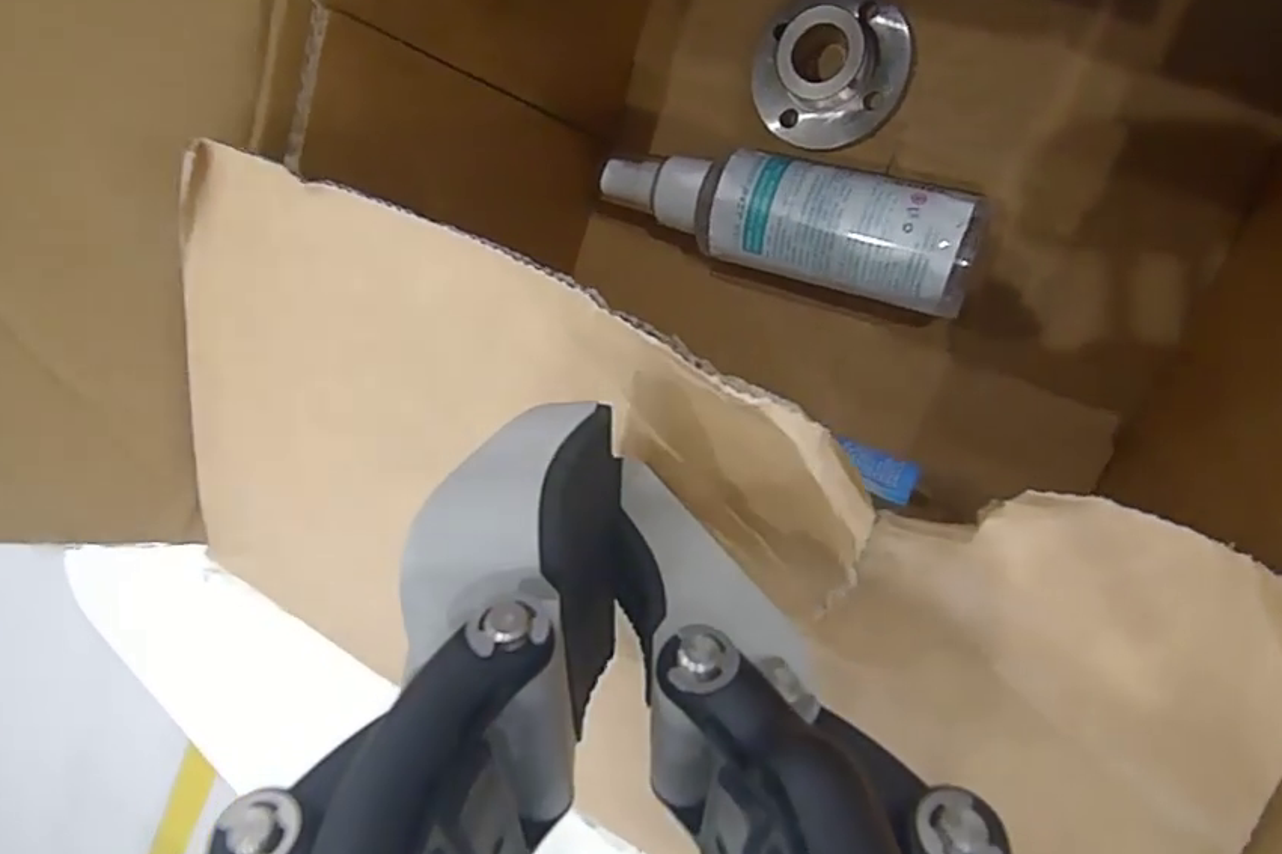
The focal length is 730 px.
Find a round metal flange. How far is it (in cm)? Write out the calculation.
Pixel: (827, 71)
Opposite edges: (753, 64), (908, 83)
Size in the image = sqrt((908 - 753)^2 + (83 - 64)^2) = 156 px
Physical size: about 5.5 cm
Distance from the camera = focal length * physical size / size in the image = 730 * 5.5 / 156 = 25.7 cm
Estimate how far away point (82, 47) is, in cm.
15.1
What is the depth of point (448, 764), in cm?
7.6
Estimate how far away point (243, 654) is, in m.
0.466
